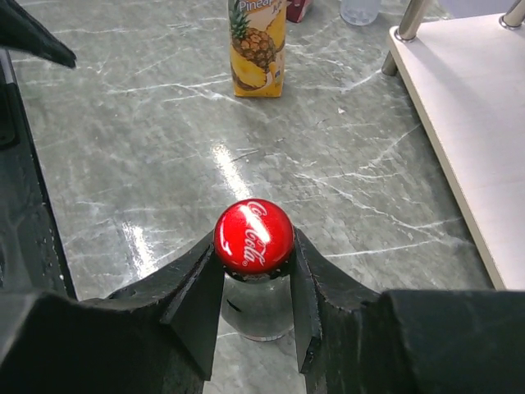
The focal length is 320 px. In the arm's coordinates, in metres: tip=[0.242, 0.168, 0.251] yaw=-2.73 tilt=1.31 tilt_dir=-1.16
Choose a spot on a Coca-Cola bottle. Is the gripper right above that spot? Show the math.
Coca-Cola bottle: pixel (254, 230)
Where the gripper would land: (257, 235)
Gap right in the image ≈ 0.000 m
Gap up in the image ≈ -0.012 m
Image right, in the arm's axes = (cos(yaw), sin(yaw)) = (cos(-2.73), sin(-2.73)) = (-0.916, -0.400)
Image up, in the arm's axes = (-sin(yaw), cos(yaw)) = (0.400, -0.916)
Move = gap right × image right + gap up × image up = 0.000 × (-0.916, -0.400) + (-0.012) × (0.400, -0.916) = (-0.005, 0.011) m
New position = tip + move = (0.242, 0.168) + (-0.005, 0.011) = (0.237, 0.179) m
Length of the move = √((-0.005)² + 0.011²) = 0.012 m
Lined up (within 0.02 m)? 0.012 < 0.02, so yes
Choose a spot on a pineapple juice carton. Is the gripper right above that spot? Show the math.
Pineapple juice carton: pixel (257, 20)
Where the gripper would land: (257, 235)
Gap right in the image ≈ -0.008 m
Gap up in the image ≈ 0.283 m
Image right, in the arm's axes = (cos(yaw), sin(yaw)) = (cos(-2.73), sin(-2.73)) = (-0.916, -0.400)
Image up, in the arm's axes = (-sin(yaw), cos(yaw)) = (0.400, -0.916)
Move = gap right × image right + gap up × image up = -0.008 × (-0.916, -0.400) + 0.283 × (0.400, -0.916) = (0.121, -0.256) m
New position = tip + move = (0.242, 0.168) + (0.121, -0.256) = (0.363, -0.088) m
Length of the move = √(0.121² + (-0.256)²) = 0.283 m
Lined up (within 0.02 m)? 0.283 ≥ 0.02, so no
